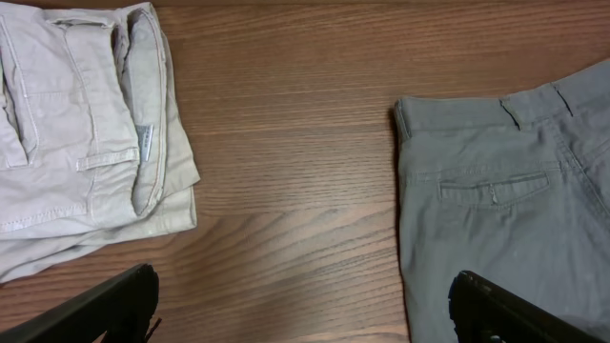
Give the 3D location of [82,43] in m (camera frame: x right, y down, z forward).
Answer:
(-0.202, -0.117, 0.277)

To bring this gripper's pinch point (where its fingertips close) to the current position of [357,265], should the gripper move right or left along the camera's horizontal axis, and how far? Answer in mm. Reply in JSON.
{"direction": "right", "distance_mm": 54}

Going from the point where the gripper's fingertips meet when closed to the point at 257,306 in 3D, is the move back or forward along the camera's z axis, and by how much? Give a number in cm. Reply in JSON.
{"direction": "forward", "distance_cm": 20.2}

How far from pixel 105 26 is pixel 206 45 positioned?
10.4 cm

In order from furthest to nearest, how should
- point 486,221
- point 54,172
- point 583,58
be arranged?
point 583,58, point 486,221, point 54,172

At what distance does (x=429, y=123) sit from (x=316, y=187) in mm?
154

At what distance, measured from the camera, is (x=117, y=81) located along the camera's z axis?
0.29 meters

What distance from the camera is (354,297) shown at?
1.006ft

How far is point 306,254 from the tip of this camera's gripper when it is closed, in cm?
22.3

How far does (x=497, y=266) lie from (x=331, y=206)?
0.19m

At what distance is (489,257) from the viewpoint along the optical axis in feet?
1.07

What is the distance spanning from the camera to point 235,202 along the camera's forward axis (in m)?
0.32

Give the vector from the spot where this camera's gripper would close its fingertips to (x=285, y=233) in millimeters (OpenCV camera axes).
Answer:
(-20, 29, 221)

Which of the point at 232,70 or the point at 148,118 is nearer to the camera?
the point at 148,118

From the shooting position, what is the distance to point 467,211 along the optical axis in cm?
33.8

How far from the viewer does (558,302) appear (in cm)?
32.3

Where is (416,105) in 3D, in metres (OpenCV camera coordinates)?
(0.130, -0.078, 0.362)

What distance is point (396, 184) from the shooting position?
1.112ft

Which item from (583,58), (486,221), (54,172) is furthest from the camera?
(583,58)

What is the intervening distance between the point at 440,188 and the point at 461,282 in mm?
273

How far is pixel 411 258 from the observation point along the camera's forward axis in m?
0.32

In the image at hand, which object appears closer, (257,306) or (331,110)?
(257,306)

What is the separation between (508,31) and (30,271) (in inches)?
23.27

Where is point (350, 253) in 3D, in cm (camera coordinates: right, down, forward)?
(4.5, 8.4, 31.7)

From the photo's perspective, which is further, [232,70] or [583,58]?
[583,58]

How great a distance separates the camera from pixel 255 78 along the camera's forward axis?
355 mm

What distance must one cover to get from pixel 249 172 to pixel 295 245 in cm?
9.0
